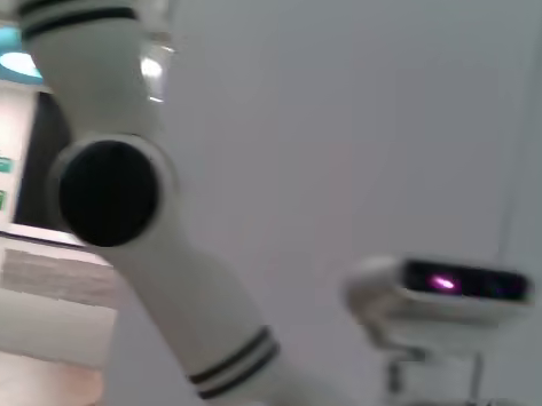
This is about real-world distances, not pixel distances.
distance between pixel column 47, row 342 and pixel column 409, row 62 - 302.9 cm
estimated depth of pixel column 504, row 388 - 65.2 cm
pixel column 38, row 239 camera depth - 441.9 cm
